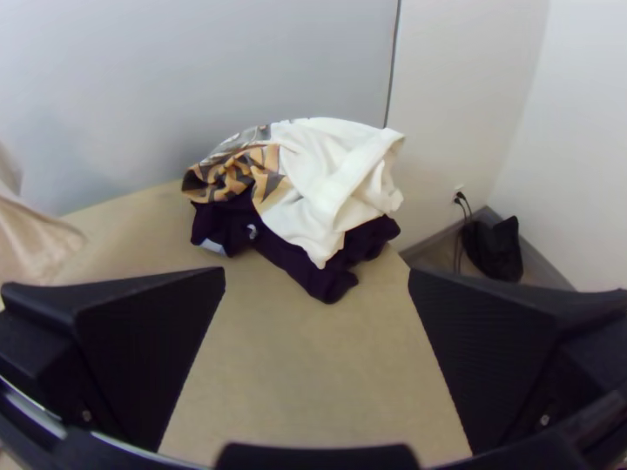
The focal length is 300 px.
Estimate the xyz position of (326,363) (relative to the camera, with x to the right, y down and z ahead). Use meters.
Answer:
(0.014, 0.147, 0.319)

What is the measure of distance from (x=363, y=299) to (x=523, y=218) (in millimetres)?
1516

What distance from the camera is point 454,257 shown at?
156.3 cm

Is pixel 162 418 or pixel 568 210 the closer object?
pixel 162 418

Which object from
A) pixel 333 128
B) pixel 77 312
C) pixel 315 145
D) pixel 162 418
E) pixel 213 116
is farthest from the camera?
pixel 213 116

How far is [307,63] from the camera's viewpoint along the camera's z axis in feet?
1.825

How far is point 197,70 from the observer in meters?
0.463

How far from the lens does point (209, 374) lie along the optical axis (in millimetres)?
301

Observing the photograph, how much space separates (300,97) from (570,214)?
142.7 cm

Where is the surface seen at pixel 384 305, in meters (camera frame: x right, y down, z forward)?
(0.090, 0.093, 0.371)

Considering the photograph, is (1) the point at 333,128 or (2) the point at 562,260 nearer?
(1) the point at 333,128

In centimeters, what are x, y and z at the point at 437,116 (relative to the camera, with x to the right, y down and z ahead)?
(40.8, -38.1, 86.3)

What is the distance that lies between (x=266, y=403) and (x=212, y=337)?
0.103 metres

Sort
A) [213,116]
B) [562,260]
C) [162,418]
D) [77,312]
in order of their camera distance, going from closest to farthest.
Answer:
[77,312], [162,418], [213,116], [562,260]

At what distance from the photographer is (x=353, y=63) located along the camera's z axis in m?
0.601

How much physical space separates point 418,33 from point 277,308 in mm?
729

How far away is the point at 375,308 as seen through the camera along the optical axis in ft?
1.208

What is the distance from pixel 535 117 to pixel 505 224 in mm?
611

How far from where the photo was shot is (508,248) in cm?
138.7

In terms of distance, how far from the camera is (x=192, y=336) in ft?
0.276

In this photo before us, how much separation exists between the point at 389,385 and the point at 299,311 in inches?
5.61

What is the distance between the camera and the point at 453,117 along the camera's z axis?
0.911m

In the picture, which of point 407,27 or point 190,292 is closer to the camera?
point 190,292
